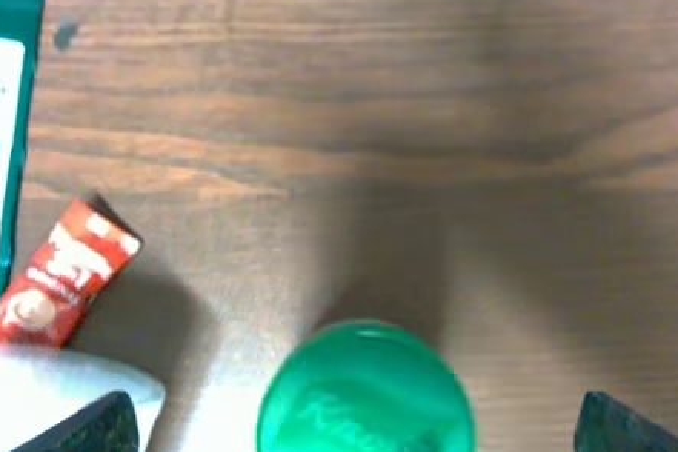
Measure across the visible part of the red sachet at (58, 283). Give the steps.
Physical span ≈ 3.2 cm
Edges: (29, 260), (89, 307)
Span in pixels = √((89 − 29)² + (307 − 260)²) = 76 px
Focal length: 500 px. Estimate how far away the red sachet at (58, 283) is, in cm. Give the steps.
Depth = focal length × physical span / span in pixels = 500 × 3.2 / 76 = 21.1 cm
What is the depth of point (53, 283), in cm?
22.1
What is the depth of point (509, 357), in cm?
23.0
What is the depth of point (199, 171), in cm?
24.0
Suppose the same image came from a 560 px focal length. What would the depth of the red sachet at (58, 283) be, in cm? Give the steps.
Depth = focal length × physical span / span in pixels = 560 × 3.2 / 76 = 23.6 cm
